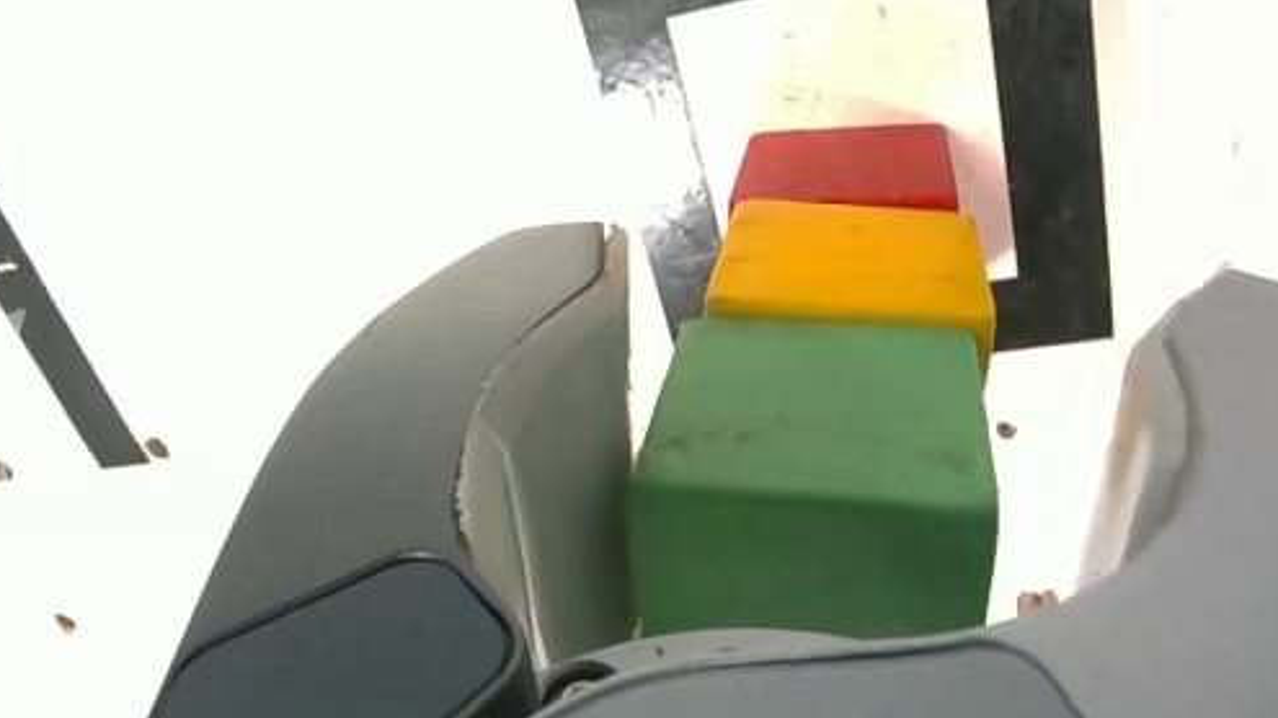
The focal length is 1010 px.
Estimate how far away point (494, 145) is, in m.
0.228
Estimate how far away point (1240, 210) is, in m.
0.200
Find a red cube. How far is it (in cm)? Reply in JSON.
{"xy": [842, 169], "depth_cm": 18.8}
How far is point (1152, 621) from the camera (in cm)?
6.1
